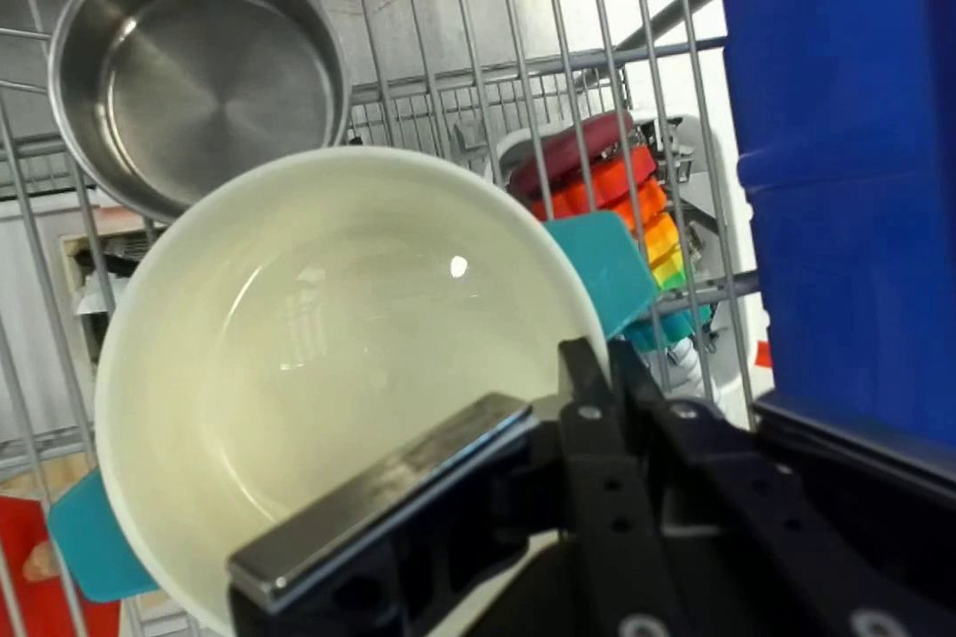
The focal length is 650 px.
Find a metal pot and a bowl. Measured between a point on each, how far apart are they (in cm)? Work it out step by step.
Metal pot: pixel (207, 98), depth ≈ 24.6 cm
Bowl: pixel (340, 354), depth ≈ 20.3 cm
Difference in the image plane ≈ 11.2 cm
Depth difference = 24.6 - 20.3 = 4.3 cm
Straight-line distance = √(difference in the image plane² + depth difference²) = √(11.2² + 4.3²) = 12.0 cm
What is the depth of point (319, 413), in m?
0.202
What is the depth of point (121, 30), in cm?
23.7
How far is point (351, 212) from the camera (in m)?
0.184
